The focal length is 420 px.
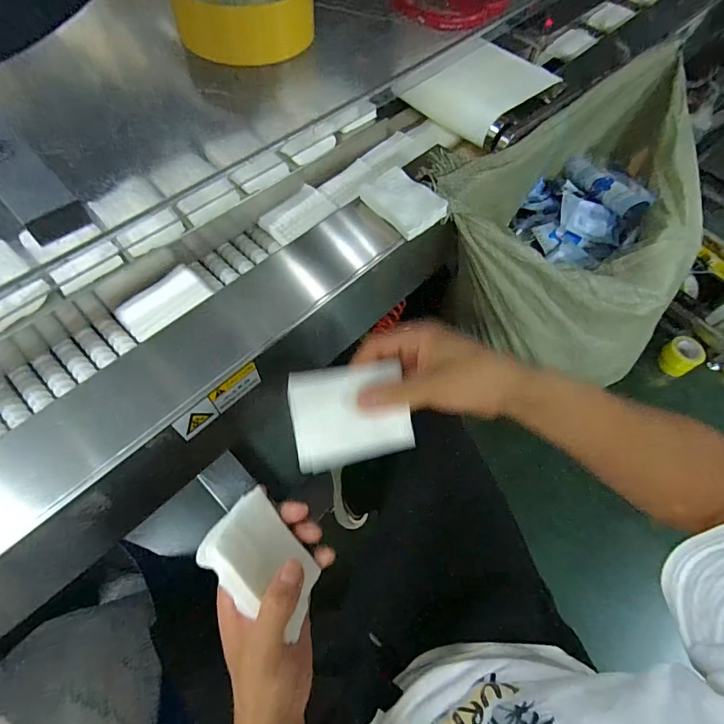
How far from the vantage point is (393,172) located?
57.1cm

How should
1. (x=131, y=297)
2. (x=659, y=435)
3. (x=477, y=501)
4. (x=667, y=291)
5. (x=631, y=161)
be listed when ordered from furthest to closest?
(x=631, y=161)
(x=667, y=291)
(x=477, y=501)
(x=131, y=297)
(x=659, y=435)

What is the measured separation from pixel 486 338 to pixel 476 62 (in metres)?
0.476

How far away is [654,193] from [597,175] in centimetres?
12.2

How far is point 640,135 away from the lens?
0.850 m

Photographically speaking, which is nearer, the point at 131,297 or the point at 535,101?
the point at 131,297

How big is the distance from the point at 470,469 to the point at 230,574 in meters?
0.444

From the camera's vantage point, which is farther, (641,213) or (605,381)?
(605,381)

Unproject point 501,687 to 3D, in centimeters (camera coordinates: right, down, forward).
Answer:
(11.1, 25.9, 33.3)

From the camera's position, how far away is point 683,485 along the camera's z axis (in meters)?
0.351

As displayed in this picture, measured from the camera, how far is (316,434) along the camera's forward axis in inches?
13.85

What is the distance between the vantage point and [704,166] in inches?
51.17

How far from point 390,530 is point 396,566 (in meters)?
0.051

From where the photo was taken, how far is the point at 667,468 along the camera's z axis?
0.353 metres

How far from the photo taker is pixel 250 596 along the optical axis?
31.6 cm

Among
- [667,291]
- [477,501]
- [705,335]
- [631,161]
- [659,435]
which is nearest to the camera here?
[659,435]

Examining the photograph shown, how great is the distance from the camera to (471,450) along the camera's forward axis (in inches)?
26.29

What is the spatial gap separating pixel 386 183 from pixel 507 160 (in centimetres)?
22.5

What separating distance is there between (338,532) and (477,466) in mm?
241

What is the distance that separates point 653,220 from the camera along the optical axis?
2.697 ft

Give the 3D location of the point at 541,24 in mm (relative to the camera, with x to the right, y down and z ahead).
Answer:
(322, -605, 749)

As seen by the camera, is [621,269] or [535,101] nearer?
[535,101]

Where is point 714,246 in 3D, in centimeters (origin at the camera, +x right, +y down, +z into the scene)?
(145.8, -47.8, 173.0)
